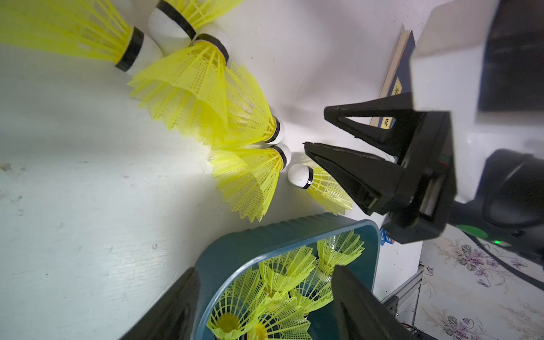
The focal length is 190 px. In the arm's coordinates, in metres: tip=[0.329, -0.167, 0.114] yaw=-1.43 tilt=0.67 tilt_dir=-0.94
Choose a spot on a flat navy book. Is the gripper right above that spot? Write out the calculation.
Flat navy book: pixel (394, 74)
Spot straight below the gripper: (205, 209)
Error right in the image ≈ 0.319 m
Error up in the image ≈ 0.155 m
Image right, in the arm's axes = (cos(yaw), sin(yaw)) = (cos(-1.43), sin(-1.43)) = (0.140, -0.990)
Image up, in the arm's axes = (-sin(yaw), cos(yaw)) = (0.990, 0.140)
Move = error right · image right + error up · image up = 0.319 · (0.140, -0.990) + 0.155 · (0.990, 0.140) = (0.198, -0.294) m
Goal = tip + move = (0.329, -0.167) + (0.198, -0.294) = (0.527, -0.461) m
Distance to move = √(0.198² + (-0.294)²) = 0.354 m
Lined up (within 0.02 m)? 0.354 ≥ 0.02, so no
